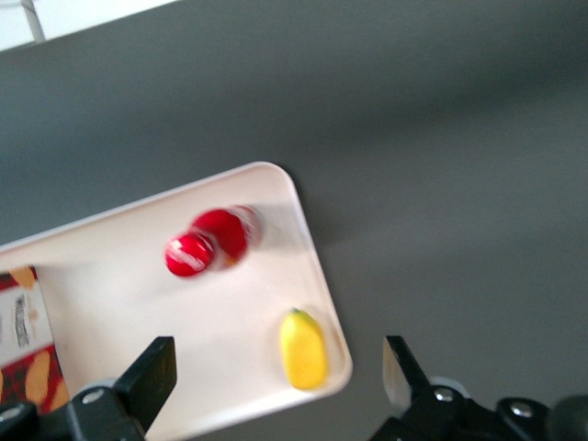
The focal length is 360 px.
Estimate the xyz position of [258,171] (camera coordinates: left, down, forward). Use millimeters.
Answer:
(43, -54, 385)

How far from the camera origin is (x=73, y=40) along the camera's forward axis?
378 mm

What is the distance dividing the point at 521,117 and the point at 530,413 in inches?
15.35

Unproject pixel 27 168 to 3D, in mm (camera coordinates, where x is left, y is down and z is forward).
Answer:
(297, -58, 384)

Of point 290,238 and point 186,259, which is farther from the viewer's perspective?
point 290,238

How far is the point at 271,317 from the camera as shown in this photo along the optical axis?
15.41 inches

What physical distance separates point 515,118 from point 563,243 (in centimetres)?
14.9

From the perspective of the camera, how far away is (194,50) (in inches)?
14.94

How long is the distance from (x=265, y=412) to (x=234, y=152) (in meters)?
0.29

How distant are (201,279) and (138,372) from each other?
28.2 centimetres

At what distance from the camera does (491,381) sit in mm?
399

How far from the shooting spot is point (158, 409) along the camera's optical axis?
126 mm

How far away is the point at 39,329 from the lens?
37.2cm

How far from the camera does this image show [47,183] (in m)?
0.39

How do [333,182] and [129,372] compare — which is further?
[333,182]

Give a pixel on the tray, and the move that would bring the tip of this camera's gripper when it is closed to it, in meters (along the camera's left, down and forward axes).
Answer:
(138, 302), offset (0.167, 0.037, 0.235)

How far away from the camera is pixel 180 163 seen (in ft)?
1.26

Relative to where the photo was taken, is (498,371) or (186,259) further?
(498,371)
